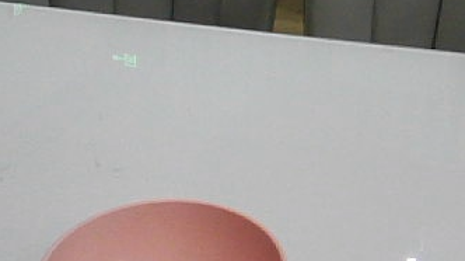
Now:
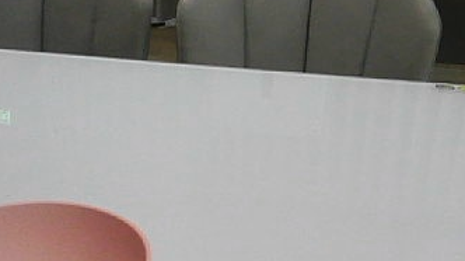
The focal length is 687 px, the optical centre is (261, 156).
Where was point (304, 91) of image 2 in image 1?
[437, 73]
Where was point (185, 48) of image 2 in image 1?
[312, 15]
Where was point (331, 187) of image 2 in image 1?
[464, 187]
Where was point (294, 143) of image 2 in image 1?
[426, 134]
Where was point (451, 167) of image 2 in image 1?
out of view
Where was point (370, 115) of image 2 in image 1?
out of view
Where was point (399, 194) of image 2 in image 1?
out of view
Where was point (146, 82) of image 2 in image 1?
[275, 58]
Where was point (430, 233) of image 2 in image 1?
out of view
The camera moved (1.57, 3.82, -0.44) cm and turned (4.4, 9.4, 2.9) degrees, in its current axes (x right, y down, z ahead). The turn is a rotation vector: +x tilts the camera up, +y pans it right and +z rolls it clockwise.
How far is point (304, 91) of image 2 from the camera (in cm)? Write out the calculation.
Match in image 1: (437, 73)
Lens distortion: small
Without the rotation = (437, 73) rotated by (-4.4, -9.4, -2.9) degrees = (317, 122)
Shift in y = 122 - 91 = 31 px
Pixels from centre = 122 - 156 = -34 px
Depth = (focal length · move down - pixels from centre · move ahead) / shift = (687 · 3.82 - (-34) · (-0.44)) / 31 = (2624.34 - 14.96) / 31 = 2609.38 / 31 = 84.2 cm
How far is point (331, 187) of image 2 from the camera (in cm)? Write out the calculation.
Match in image 1: (464, 187)
Lens distortion: small
Without the rotation = (464, 187) rotated by (-4.4, -9.4, -2.9) degrees = (349, 231)
Shift in y = 231 - 187 = 44 px
Pixels from centre = 231 - 156 = 75 px
Depth = (focal length · move down - pixels from centre · move ahead) / shift = (687 · 3.82 - 75 · (-0.44)) / 44 = (2624.34 - (-33)) / 44 = 2657.34 / 44 = 60.4 cm
